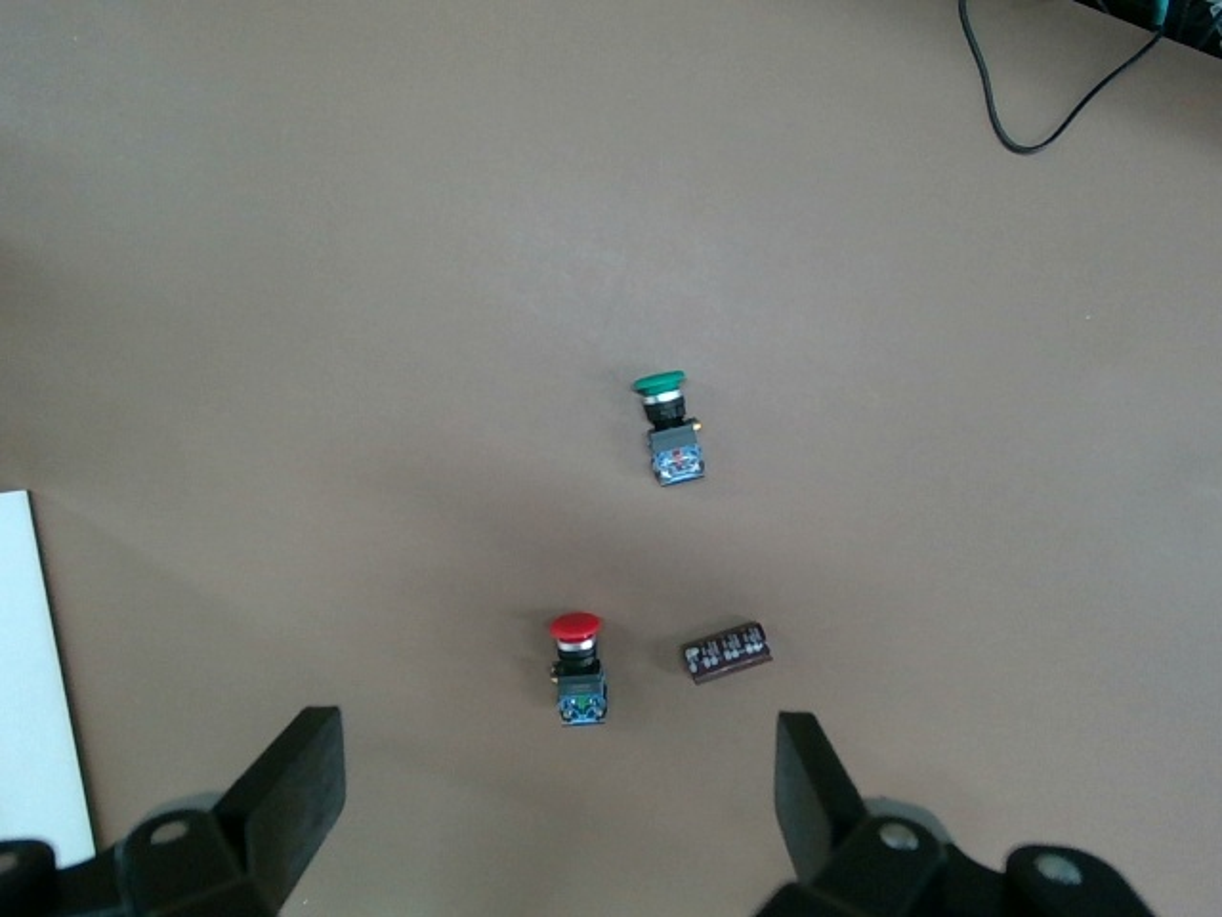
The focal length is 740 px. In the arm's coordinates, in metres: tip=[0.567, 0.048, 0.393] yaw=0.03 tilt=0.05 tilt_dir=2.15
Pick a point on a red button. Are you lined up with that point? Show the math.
Red button: pixel (579, 669)
Spot straight below the gripper: (609, 500)
Error right in the picture ≈ -0.024 m
Error up in the picture ≈ -0.122 m
Picture right, in the arm's axes = (cos(yaw), sin(yaw)) = (cos(0.03), sin(0.03)) = (1.000, 0.030)
Picture up, in the arm's axes = (-sin(yaw), cos(yaw)) = (-0.030, 1.000)
Move = error right · picture right + error up · picture up = -0.024 · (1.000, 0.030) + (-0.122) · (-0.030, 1.000) = (-0.020, -0.123) m
New position = tip + move = (0.567, 0.048) + (-0.020, -0.123) = (0.547, -0.075) m
Length of the move = √((-0.020)² + (-0.123)²) = 0.125 m
Lined up (within 0.02 m)? 0.125 ≥ 0.02, so no
